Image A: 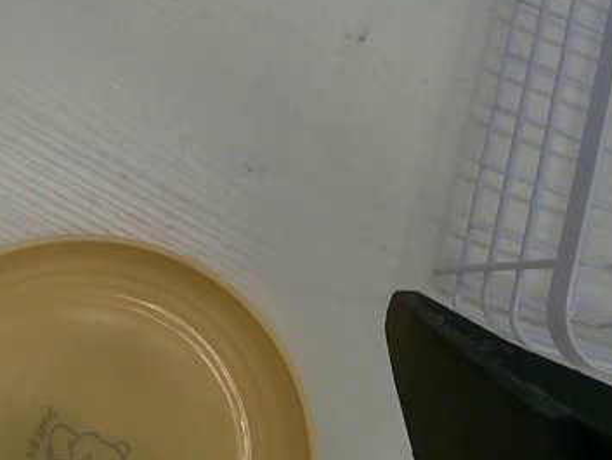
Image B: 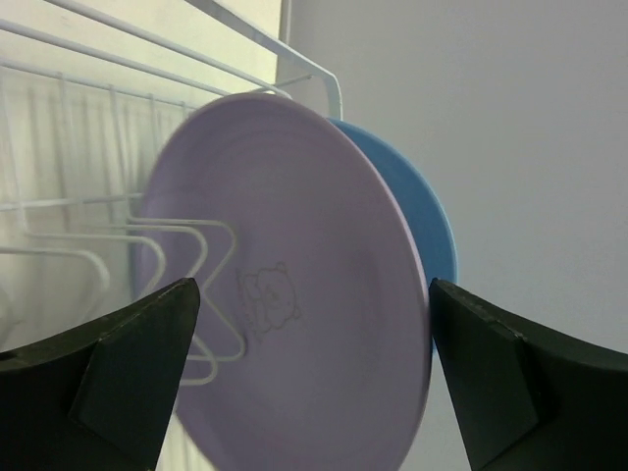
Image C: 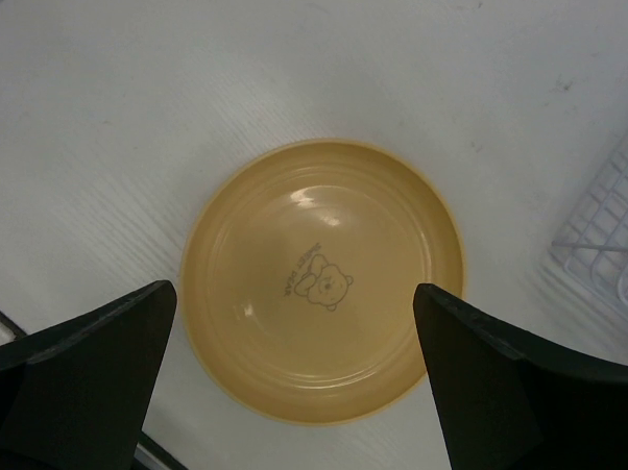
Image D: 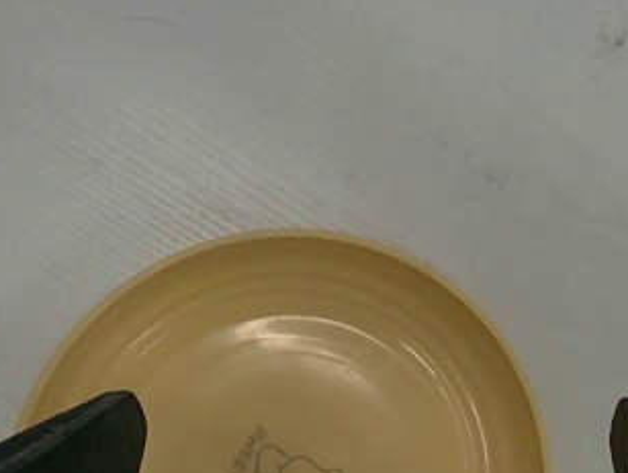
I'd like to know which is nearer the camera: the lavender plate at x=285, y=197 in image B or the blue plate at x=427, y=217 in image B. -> The lavender plate
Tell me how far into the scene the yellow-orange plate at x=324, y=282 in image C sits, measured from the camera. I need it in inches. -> 11.6 in
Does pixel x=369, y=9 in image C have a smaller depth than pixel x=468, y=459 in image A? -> Nope
